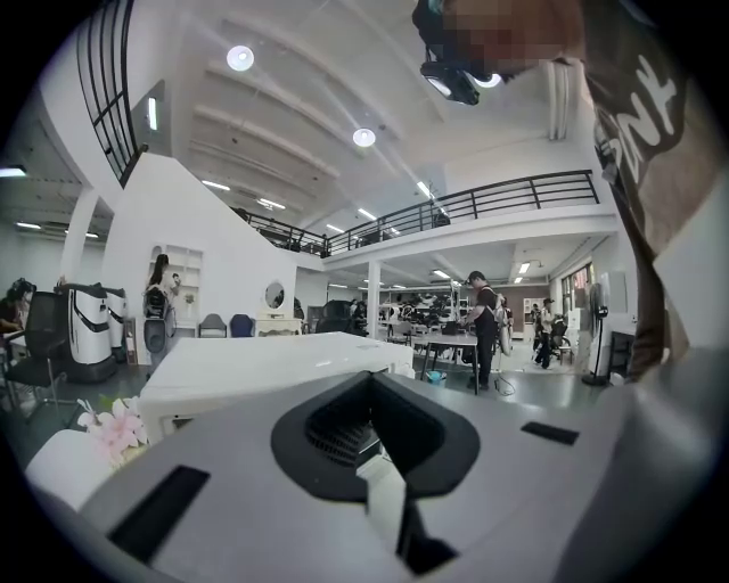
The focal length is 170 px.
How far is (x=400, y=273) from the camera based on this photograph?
528.5cm

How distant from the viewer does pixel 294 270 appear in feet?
12.832

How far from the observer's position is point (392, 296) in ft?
15.407

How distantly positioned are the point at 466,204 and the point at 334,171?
3972mm

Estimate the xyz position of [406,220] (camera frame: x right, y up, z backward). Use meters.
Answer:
(1.081, 1.851, -4.316)

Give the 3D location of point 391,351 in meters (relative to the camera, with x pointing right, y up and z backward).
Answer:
(0.053, -0.127, -0.340)

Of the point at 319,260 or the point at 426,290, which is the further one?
the point at 319,260

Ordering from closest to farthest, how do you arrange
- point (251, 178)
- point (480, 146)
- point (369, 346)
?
point (369, 346), point (480, 146), point (251, 178)

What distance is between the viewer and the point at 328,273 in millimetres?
6204

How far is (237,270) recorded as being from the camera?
111.42 inches

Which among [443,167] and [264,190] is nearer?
[443,167]

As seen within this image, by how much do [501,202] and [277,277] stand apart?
16.349 feet

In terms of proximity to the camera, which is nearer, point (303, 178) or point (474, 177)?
point (474, 177)

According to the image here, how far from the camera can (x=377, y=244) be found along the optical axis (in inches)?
170.84

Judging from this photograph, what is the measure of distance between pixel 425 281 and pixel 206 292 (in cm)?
574.9

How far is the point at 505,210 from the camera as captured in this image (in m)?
2.650

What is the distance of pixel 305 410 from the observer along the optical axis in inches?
2.59

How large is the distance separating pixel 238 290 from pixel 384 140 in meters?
5.013

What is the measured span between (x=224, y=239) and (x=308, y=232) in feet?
10.129

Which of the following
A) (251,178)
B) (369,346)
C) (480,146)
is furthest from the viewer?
(251,178)

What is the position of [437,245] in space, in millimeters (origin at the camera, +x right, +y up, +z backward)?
(1568, 963, -3490)

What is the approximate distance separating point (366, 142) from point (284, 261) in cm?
330.7

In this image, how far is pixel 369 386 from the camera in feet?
0.315
